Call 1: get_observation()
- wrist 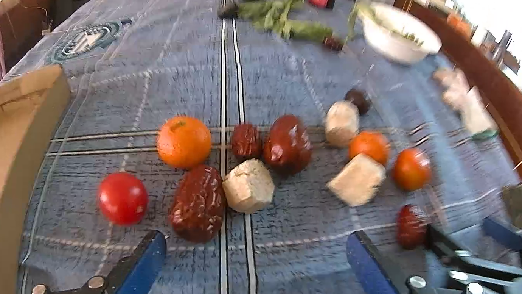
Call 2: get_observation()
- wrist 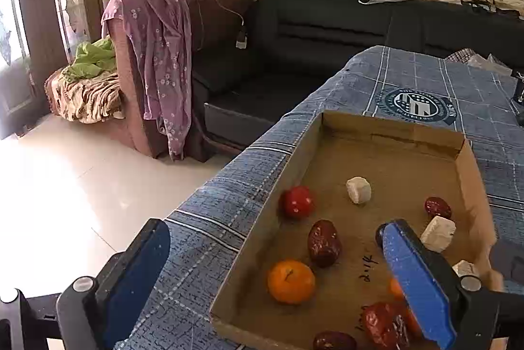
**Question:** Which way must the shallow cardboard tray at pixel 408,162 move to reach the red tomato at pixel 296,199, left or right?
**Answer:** left

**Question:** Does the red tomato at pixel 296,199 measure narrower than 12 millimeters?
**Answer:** Nope.

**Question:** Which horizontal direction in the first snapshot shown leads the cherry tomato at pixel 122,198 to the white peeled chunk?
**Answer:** right

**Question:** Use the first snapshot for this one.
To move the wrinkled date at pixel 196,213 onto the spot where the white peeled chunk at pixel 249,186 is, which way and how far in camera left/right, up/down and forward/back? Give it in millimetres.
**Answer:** right: 25, up: 12, forward: 12

